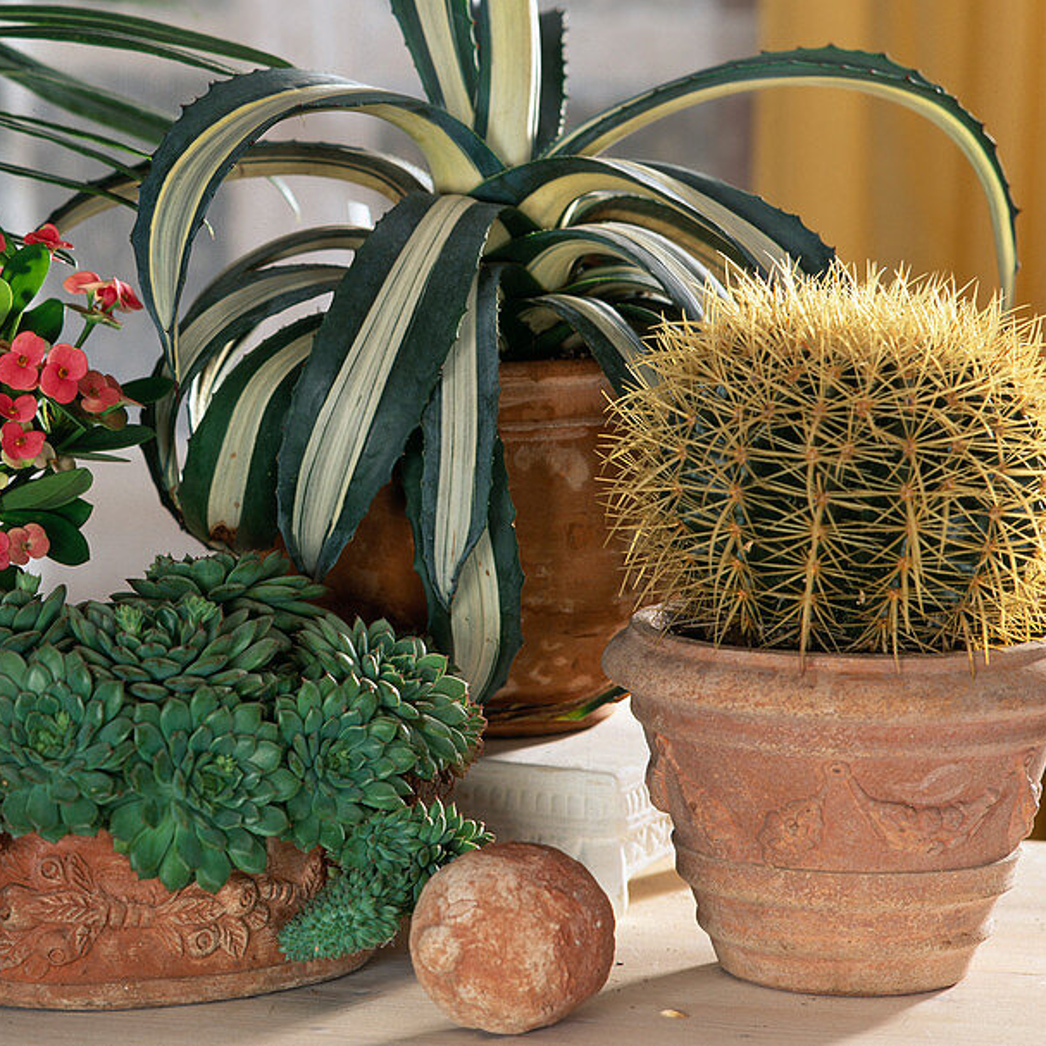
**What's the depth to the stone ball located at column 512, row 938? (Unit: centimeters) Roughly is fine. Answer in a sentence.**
From the lens, the stone ball located at column 512, row 938 is about 103cm away.

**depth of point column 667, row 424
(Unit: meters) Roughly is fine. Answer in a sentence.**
The camera sees point column 667, row 424 at a depth of 1.06m.

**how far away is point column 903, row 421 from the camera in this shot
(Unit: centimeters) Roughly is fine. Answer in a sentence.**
From where the picture was taken, point column 903, row 421 is about 101cm away.

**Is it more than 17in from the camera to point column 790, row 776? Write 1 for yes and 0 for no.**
1

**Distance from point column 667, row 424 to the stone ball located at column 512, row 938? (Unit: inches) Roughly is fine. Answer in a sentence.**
Measured point to point, the stone ball located at column 512, row 938 and point column 667, row 424 are 8in apart.

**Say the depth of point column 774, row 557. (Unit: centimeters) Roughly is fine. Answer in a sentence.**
Point column 774, row 557 appears at a camera distance of 103cm.

